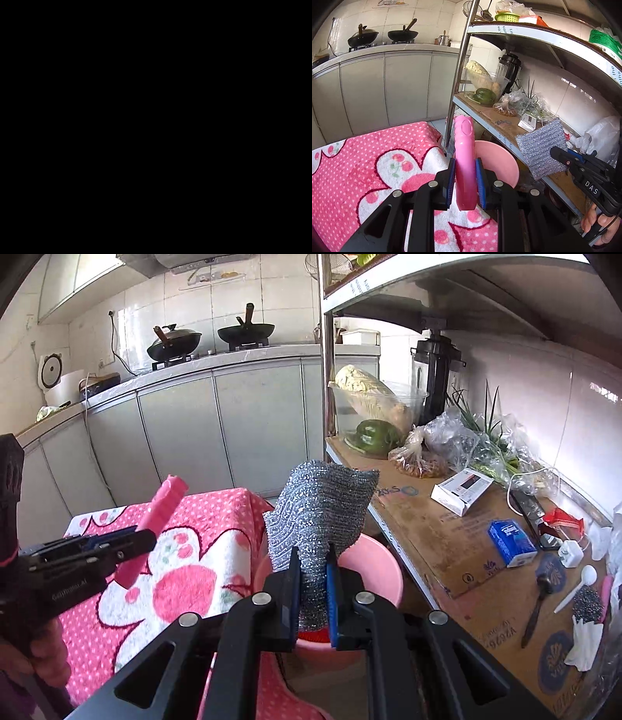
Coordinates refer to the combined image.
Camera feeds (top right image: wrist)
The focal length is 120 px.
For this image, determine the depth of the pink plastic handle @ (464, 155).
Looks like 12.2 cm.
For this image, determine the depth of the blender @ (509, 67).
Looks like 55.8 cm.
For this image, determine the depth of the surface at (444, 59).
Looks like 89.5 cm.
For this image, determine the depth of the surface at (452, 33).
Looks like 107.7 cm.
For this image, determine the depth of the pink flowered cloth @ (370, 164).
Looks like 22.7 cm.
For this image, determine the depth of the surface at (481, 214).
Looks like 19.6 cm.
